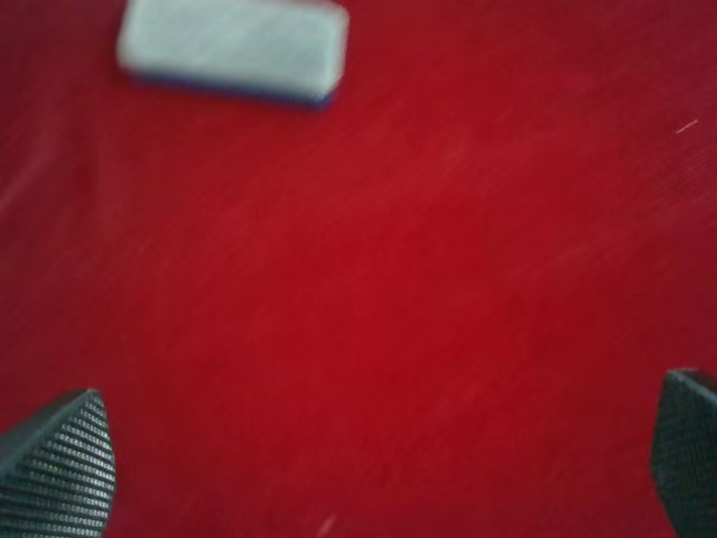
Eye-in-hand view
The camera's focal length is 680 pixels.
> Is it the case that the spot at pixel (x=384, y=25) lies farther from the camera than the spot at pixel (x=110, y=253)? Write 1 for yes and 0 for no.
1
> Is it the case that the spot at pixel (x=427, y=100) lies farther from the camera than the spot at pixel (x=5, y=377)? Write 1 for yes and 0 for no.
1
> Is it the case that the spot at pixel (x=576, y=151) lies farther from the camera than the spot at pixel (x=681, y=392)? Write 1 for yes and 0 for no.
1
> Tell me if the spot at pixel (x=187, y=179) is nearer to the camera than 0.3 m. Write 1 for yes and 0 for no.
0
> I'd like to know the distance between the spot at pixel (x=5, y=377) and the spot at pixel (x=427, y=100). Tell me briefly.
Approximately 0.265 m.
